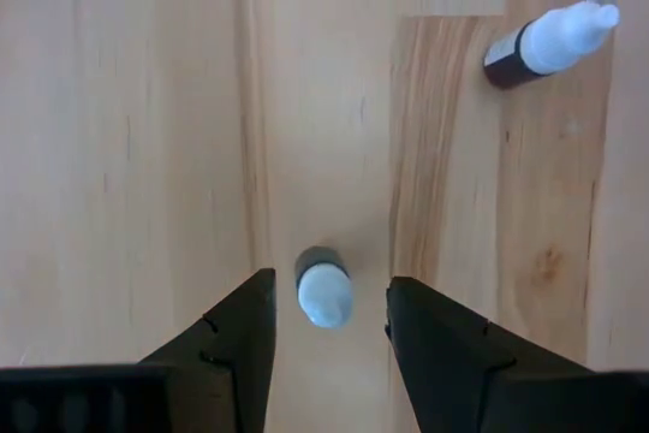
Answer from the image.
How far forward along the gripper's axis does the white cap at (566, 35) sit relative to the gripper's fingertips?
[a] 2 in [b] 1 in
b
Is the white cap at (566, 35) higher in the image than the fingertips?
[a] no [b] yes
b
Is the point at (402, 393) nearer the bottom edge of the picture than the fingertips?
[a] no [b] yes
b
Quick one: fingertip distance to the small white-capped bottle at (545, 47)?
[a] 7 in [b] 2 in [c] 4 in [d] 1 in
c
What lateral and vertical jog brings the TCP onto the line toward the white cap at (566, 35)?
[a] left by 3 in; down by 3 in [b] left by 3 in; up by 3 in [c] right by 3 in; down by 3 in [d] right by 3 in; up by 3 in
d
